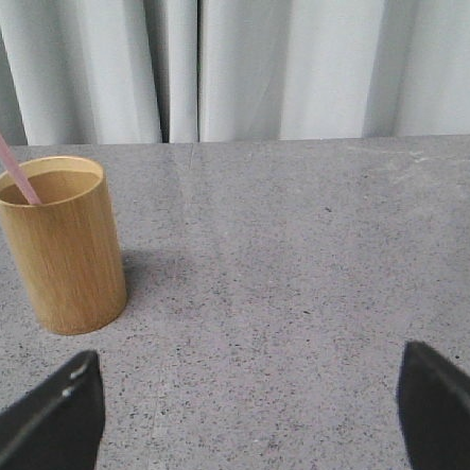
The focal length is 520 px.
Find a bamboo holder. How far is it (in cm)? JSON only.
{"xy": [63, 241], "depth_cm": 38.6}
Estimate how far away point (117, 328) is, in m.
0.449
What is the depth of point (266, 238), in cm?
55.6
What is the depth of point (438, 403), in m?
0.093
